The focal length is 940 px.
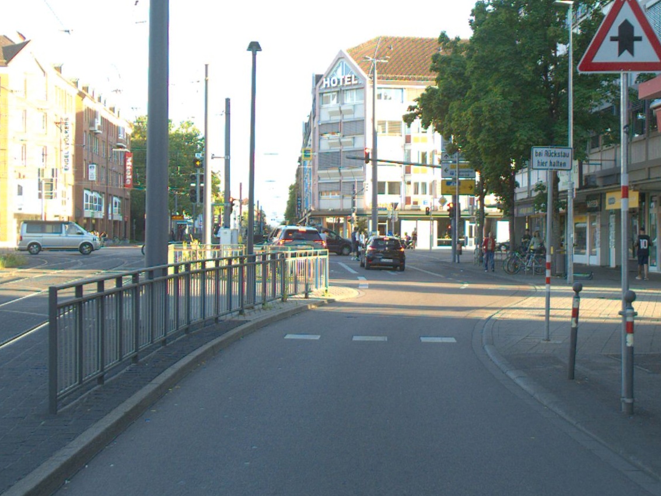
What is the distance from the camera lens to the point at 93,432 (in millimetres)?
6789

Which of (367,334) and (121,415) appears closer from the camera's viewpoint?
(121,415)

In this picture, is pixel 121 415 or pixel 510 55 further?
pixel 510 55

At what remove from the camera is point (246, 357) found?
11678mm

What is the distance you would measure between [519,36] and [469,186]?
18556 millimetres

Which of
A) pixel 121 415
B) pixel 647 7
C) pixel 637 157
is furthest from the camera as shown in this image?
pixel 637 157

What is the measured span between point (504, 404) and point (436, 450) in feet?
6.79

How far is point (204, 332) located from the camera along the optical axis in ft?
44.3

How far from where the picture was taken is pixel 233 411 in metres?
8.25

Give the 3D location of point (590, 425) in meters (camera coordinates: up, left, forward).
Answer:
(-1.37, -2.11, 7.64)

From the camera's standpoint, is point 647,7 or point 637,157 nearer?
point 647,7

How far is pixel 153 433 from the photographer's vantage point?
7.25 metres

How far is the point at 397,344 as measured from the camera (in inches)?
525

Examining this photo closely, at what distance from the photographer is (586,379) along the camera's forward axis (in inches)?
395

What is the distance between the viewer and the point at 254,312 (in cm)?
1644

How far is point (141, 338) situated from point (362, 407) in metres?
2.84

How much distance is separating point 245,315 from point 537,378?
674 cm

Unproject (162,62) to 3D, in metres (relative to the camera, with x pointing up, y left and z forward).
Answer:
(2.60, 2.46, 13.78)

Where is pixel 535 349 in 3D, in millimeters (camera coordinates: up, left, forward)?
(-1290, -2728, 12524)

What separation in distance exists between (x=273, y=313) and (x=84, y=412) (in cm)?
903

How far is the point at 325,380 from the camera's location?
10.1 metres

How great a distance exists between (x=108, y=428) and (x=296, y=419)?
1722 mm

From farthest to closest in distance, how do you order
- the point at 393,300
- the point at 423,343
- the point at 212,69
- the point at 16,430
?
1. the point at 212,69
2. the point at 393,300
3. the point at 423,343
4. the point at 16,430
